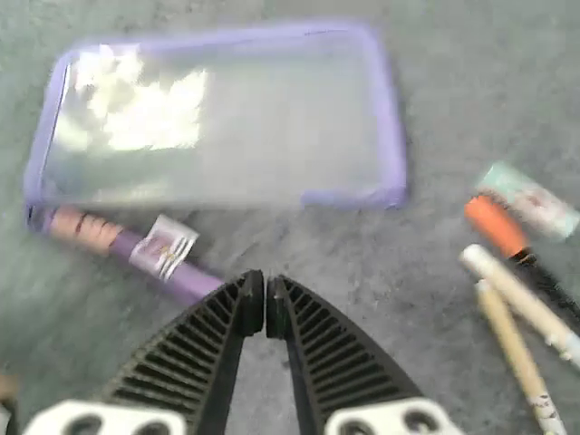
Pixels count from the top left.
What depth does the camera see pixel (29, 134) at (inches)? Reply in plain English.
Pixel (29, 134) sits 10.5 in from the camera.
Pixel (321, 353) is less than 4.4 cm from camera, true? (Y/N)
N
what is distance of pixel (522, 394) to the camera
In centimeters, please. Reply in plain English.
The camera sees pixel (522, 394) at a depth of 23.4 cm.
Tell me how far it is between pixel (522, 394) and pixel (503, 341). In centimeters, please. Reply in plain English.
A string stretched from pixel (522, 394) to pixel (503, 341) would measure 3.2 cm.
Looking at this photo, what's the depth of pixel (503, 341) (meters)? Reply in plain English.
Seen from the camera, pixel (503, 341) lies at a depth of 0.237 m.
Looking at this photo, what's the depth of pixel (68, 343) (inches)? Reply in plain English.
Pixel (68, 343) lies at roughly 9.3 in from the camera.
